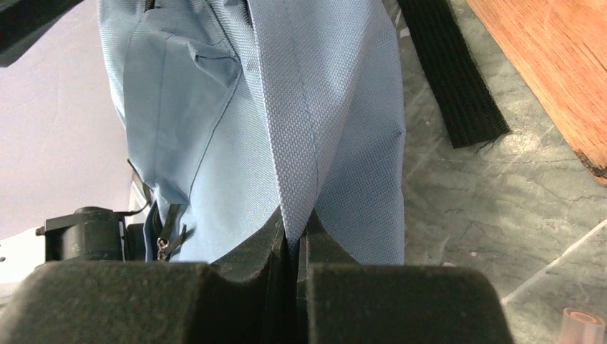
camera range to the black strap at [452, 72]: 170 mm
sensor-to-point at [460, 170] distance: 166 mm
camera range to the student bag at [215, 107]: 234 mm
